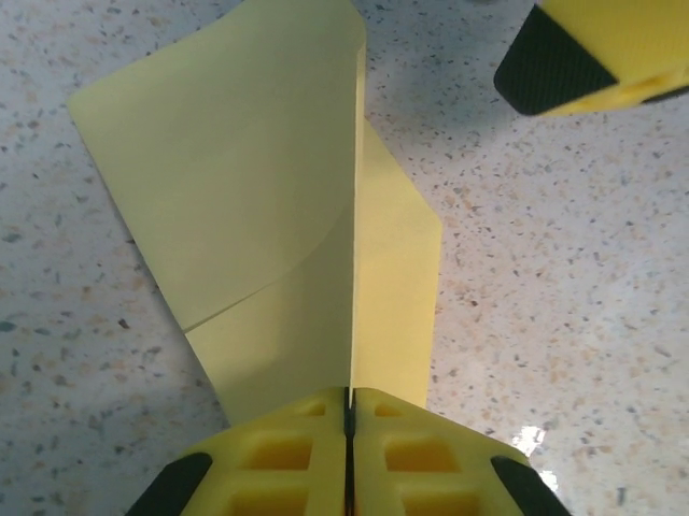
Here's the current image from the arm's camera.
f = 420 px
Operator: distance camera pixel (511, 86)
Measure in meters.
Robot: 0.109
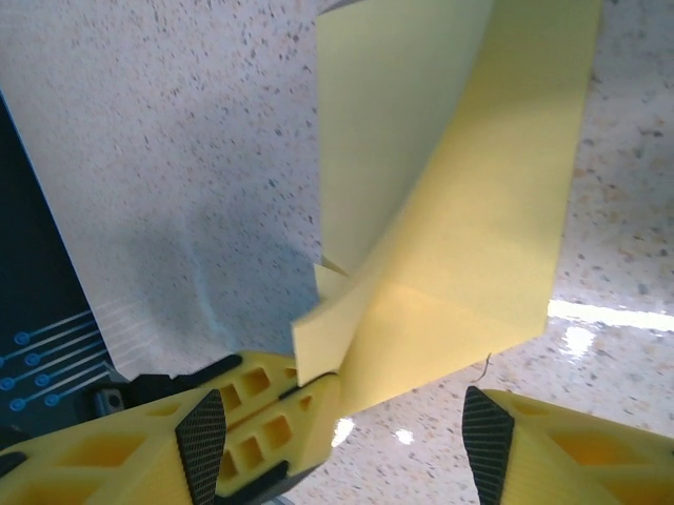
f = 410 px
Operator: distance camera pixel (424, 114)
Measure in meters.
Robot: 0.135
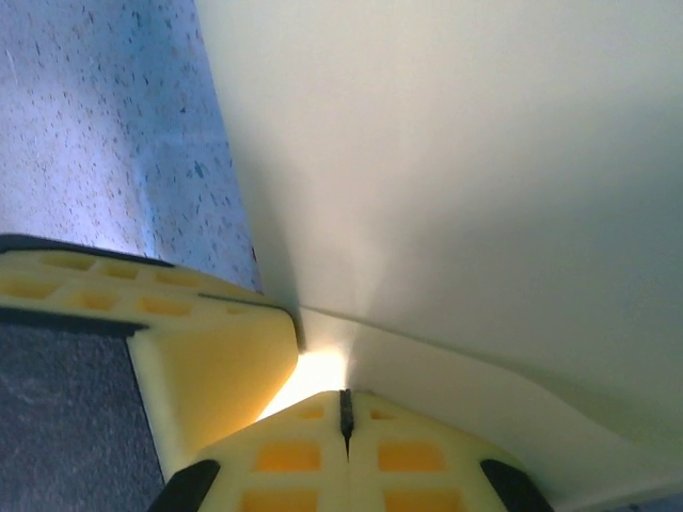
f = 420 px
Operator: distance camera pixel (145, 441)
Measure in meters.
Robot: 0.070
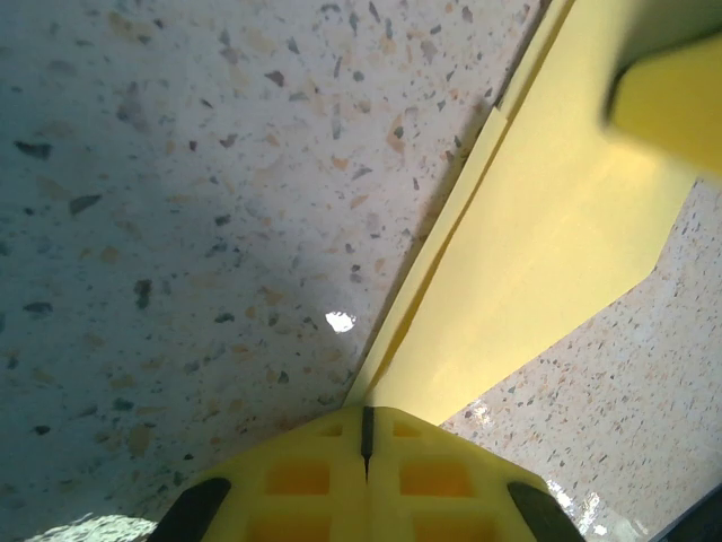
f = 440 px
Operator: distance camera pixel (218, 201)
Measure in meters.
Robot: 0.063
